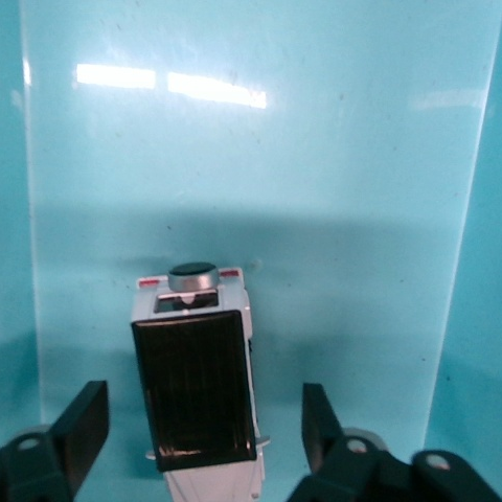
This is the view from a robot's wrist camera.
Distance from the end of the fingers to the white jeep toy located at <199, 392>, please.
Looks like 6 millimeters.
